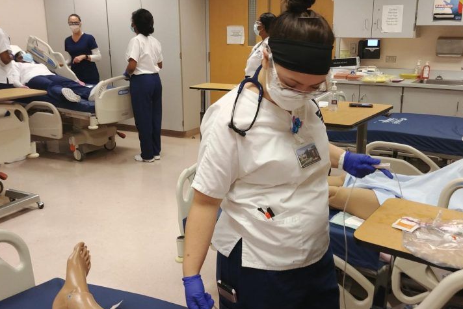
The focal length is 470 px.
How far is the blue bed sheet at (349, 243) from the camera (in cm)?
222.1
